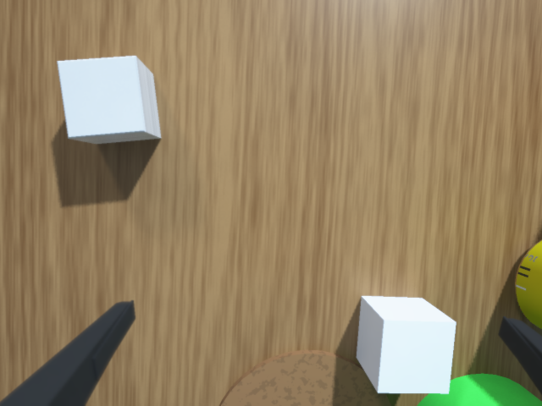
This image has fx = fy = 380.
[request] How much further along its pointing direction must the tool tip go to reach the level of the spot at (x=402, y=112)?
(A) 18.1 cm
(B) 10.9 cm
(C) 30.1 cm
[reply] (B) 10.9 cm
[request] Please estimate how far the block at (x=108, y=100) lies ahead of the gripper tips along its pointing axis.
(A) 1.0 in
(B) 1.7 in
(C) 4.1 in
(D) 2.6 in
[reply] (D) 2.6 in
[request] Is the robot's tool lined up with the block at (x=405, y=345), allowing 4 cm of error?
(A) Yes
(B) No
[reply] (B) No
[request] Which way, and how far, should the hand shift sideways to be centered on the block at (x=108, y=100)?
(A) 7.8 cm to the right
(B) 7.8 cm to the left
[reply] (B) 7.8 cm to the left
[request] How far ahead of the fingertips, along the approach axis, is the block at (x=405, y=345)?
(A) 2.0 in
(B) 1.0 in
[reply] (A) 2.0 in
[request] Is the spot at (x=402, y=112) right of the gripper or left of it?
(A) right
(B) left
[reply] (A) right
